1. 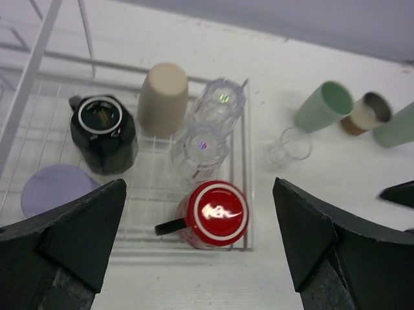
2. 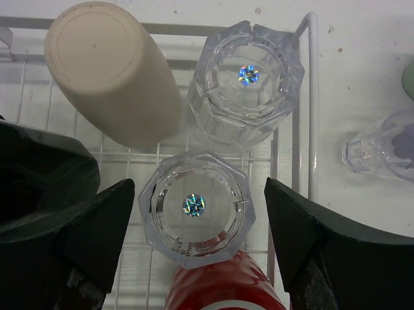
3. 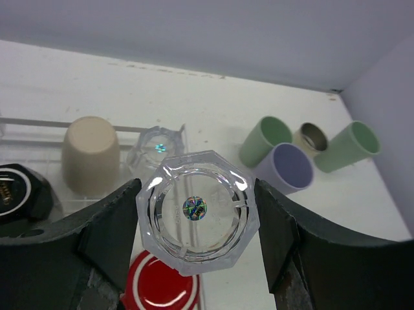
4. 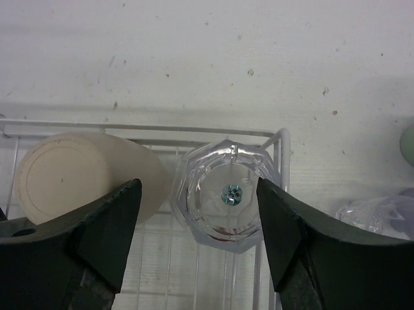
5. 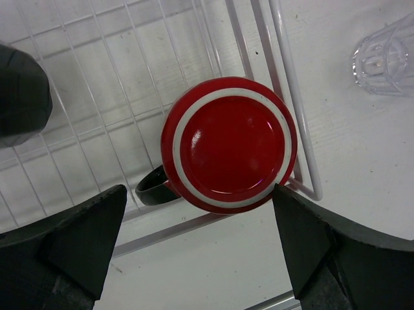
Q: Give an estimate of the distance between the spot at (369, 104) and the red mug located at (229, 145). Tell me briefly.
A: Just about 22.7 centimeters.
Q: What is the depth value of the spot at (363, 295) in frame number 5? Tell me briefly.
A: Close to 6.1 centimeters.
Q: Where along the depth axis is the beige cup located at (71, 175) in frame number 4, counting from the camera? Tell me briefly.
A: 12.9 centimeters.
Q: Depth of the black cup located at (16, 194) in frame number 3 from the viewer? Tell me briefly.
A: 22.5 centimeters, roughly.
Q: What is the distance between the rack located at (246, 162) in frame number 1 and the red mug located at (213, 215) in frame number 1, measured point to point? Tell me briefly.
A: 9.8 centimeters
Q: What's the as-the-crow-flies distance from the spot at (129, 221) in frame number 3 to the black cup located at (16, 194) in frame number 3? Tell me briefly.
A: 16.4 centimeters or so.
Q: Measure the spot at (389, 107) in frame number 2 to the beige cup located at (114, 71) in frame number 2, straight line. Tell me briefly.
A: I get 30.5 centimeters.
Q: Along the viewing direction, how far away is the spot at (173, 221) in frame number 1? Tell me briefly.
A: Maybe 31.4 centimeters.
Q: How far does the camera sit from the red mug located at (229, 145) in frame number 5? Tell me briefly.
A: Depth: 14.3 centimeters.
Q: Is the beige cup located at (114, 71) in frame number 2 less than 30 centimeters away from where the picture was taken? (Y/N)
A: Y.
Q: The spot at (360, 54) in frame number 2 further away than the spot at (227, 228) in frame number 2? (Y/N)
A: Y.
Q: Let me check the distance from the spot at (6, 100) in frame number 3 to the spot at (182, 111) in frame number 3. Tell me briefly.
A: About 31.0 centimeters apart.
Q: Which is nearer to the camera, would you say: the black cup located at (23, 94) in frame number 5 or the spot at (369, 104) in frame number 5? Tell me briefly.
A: Closer: the black cup located at (23, 94) in frame number 5
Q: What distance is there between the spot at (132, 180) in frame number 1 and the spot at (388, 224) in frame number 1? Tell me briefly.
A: roughly 53.4 centimeters
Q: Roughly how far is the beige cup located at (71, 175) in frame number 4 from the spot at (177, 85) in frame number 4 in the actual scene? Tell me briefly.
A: I'd say 19.1 centimeters.
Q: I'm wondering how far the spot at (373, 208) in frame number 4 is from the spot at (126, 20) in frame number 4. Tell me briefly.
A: Best guess: 35.8 centimeters.
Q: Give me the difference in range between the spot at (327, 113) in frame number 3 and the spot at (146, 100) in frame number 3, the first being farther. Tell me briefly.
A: That's about 24.3 centimeters.
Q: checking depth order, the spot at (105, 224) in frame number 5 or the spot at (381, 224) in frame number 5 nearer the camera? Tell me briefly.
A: That would be the spot at (105, 224) in frame number 5.
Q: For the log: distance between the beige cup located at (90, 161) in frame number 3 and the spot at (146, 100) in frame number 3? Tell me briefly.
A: 27.3 centimeters or so.
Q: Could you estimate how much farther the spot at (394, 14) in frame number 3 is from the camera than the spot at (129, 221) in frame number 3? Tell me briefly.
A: Around 50.6 centimeters deeper.
